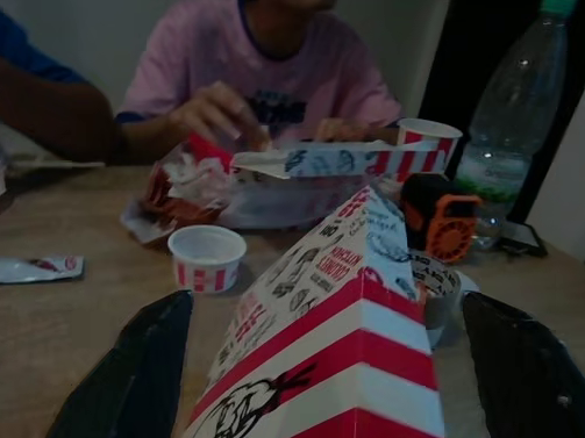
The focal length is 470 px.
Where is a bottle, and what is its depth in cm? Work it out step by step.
Position in the image: (513, 116)
Edge pixels: (479, 101), (547, 133)
Apparent span = √((547 - 479)² + (133 - 101)²) = 75 px
Physical span ≈ 8.5 cm
Distance from the camera = focal length · physical span / apparent span = 470 · 8.5 / 75 = 53.3 cm
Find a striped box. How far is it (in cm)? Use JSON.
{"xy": [314, 435], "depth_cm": 13.4}
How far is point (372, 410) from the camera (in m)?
0.127
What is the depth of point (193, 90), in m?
0.807
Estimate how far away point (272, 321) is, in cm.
22.3
